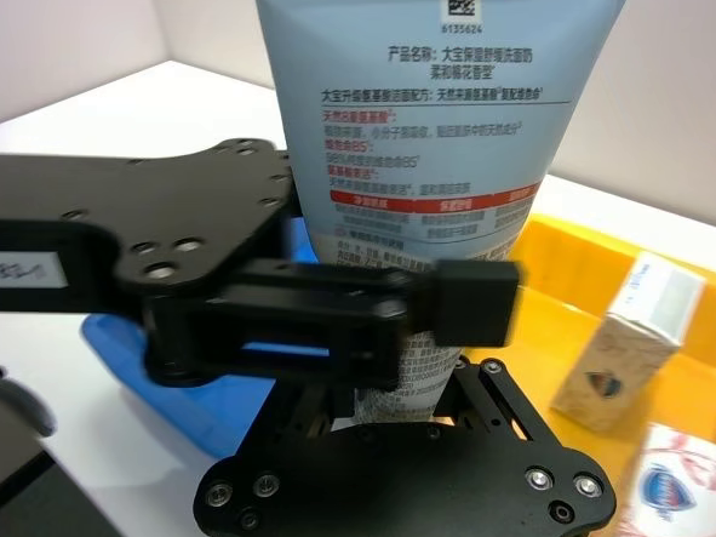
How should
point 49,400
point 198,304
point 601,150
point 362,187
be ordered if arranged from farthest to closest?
point 601,150 > point 49,400 > point 362,187 > point 198,304

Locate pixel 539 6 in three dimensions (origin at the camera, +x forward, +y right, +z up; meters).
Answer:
(0.084, 0.033, 0.047)

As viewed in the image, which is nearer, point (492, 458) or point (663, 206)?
point (492, 458)

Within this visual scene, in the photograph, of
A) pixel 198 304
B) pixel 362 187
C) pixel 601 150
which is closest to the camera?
pixel 198 304

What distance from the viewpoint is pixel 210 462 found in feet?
1.014

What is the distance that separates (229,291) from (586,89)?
45.2 centimetres

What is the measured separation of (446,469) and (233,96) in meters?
0.714

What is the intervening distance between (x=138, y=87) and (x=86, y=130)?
0.452 ft

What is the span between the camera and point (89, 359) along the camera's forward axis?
1.248 ft

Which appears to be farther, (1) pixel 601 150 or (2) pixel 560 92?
(1) pixel 601 150

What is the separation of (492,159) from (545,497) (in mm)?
74

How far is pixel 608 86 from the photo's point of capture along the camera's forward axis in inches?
16.47

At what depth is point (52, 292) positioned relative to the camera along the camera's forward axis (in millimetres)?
107

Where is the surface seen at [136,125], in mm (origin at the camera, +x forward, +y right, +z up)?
(677, -313, 202)

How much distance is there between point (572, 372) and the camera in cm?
27.8

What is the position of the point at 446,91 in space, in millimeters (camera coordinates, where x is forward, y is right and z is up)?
(91, 17, 34)

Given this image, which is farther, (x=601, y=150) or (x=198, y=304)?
(x=601, y=150)

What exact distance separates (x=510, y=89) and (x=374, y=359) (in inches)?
2.32

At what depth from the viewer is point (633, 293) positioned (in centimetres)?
24.4

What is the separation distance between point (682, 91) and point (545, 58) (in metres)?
0.392

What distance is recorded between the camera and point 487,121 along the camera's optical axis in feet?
0.308

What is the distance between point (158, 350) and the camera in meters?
0.089

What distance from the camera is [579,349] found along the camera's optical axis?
345 millimetres
